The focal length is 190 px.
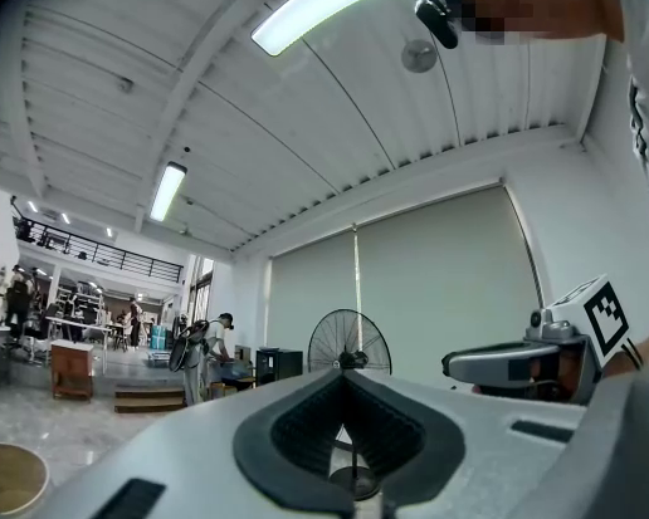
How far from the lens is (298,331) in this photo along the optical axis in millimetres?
2617

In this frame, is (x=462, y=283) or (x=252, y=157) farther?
(x=252, y=157)

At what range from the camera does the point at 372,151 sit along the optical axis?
1760 mm

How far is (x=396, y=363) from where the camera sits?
1676mm

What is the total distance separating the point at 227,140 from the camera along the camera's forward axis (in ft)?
5.253

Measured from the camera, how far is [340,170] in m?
2.029

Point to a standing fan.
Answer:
(349, 338)

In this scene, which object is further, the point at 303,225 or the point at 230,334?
the point at 230,334

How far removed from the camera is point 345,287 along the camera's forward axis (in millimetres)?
2344

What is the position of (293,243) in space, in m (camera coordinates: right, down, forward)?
(-0.498, -0.267, 3.064)

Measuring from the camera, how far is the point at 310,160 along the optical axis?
1.901 metres

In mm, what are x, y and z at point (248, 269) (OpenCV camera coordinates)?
(-1480, 182, 3590)

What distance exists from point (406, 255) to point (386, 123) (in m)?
1.320

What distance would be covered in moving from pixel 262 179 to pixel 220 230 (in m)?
1.624

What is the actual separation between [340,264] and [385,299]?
0.790 m

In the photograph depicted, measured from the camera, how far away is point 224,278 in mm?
4189

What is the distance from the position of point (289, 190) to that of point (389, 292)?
1720 mm
